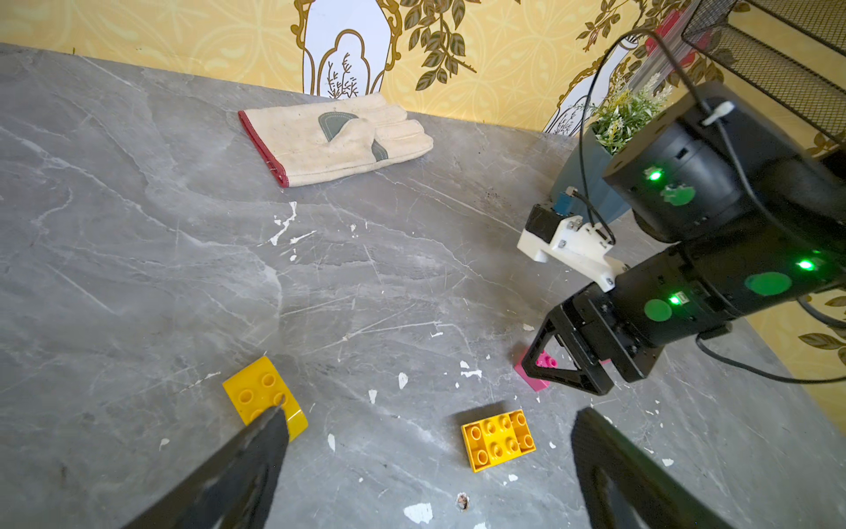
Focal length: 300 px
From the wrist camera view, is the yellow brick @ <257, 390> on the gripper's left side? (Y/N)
Y
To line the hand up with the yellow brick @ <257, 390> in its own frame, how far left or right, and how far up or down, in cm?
It's 12.1 centimetres to the left and 8.9 centimetres down.
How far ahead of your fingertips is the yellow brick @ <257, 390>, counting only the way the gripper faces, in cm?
8.6 centimetres ahead.
